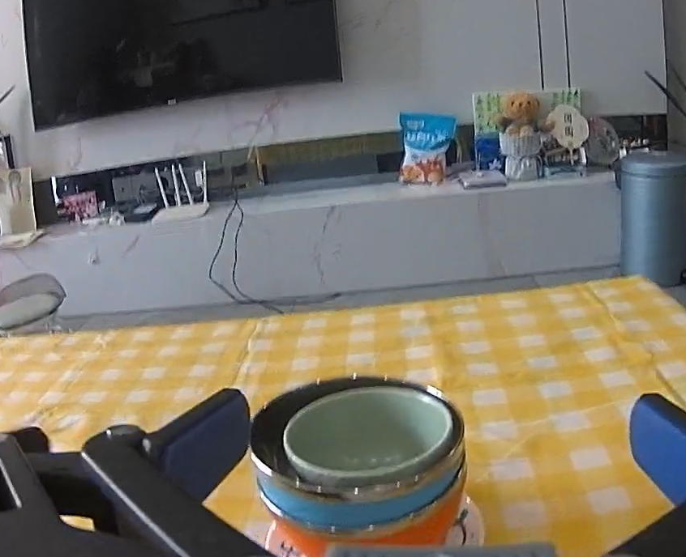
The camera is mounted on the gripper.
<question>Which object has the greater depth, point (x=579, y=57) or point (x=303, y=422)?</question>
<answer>point (x=579, y=57)</answer>
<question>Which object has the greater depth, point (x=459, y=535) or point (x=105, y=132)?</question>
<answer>point (x=105, y=132)</answer>
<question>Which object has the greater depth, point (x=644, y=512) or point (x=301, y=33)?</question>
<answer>point (x=301, y=33)</answer>
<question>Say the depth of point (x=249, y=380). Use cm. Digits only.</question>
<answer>67.5</answer>
